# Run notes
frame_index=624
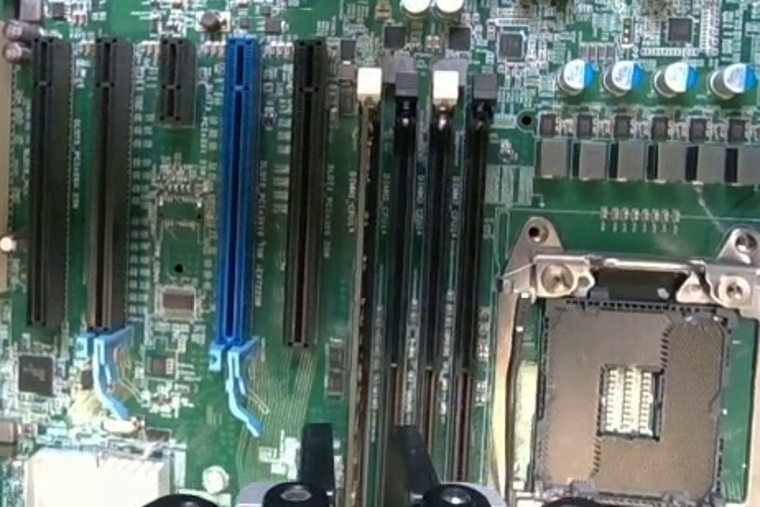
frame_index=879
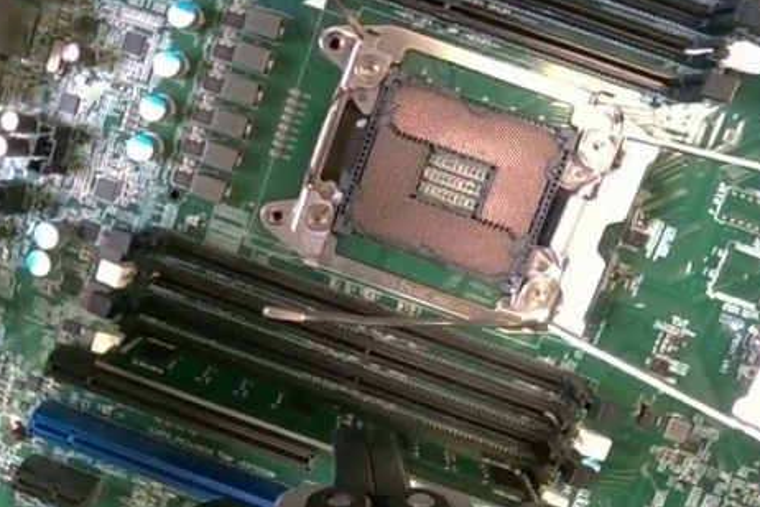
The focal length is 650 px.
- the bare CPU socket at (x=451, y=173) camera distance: 19.7 centimetres.
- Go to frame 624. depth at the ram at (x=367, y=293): 19.3 centimetres.
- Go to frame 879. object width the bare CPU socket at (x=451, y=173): 5.9 centimetres.
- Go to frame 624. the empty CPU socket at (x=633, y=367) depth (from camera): 18.5 centimetres.
